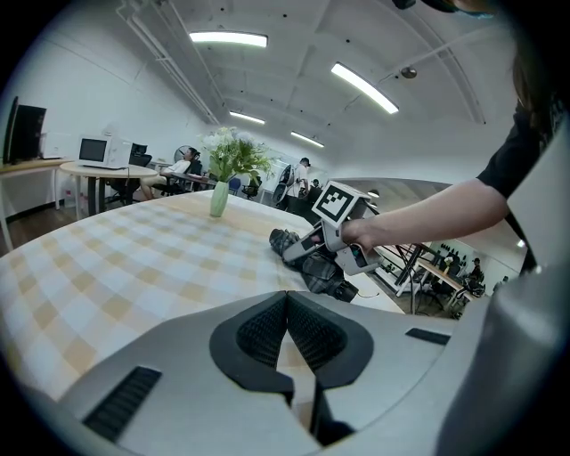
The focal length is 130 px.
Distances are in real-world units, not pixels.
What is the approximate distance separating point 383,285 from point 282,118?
5.516 meters

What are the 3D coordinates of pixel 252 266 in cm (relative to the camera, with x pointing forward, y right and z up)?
(25.7, -6.3, -7.6)

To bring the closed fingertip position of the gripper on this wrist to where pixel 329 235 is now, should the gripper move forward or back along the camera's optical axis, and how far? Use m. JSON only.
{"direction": "forward", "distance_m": 0.125}

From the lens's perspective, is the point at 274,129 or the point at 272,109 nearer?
the point at 272,109

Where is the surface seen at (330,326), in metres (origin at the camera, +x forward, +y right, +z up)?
(0.063, 0.026, -0.055)

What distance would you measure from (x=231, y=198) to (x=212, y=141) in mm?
540

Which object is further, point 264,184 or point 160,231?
point 264,184

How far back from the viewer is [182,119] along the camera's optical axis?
2.590 meters

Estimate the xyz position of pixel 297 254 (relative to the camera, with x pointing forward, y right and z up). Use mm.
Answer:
(282, 27, -55)

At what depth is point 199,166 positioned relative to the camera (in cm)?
406.1

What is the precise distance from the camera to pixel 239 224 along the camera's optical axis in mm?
446

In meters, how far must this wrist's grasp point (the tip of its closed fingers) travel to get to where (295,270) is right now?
0.196

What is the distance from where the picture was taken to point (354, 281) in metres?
0.335

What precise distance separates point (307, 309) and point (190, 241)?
0.901 ft

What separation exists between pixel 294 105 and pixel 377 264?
4.783 meters

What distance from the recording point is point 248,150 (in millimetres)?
358

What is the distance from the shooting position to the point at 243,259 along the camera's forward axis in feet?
0.881

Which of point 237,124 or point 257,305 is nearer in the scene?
point 257,305

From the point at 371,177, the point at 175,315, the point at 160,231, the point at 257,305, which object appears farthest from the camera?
the point at 371,177

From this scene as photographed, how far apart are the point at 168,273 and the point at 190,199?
483mm

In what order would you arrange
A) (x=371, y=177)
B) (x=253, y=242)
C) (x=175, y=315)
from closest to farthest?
(x=175, y=315)
(x=253, y=242)
(x=371, y=177)

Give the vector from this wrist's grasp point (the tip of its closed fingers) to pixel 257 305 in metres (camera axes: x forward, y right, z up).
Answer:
(-0.026, -0.026, 0.001)

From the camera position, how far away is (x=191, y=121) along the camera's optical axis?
116.60 inches

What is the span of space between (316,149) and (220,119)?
374.8 centimetres

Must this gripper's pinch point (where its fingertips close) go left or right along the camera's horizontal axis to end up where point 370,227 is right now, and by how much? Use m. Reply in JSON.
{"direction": "right", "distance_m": 0.135}

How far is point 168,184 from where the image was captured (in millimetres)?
1712

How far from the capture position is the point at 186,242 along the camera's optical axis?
0.242 m
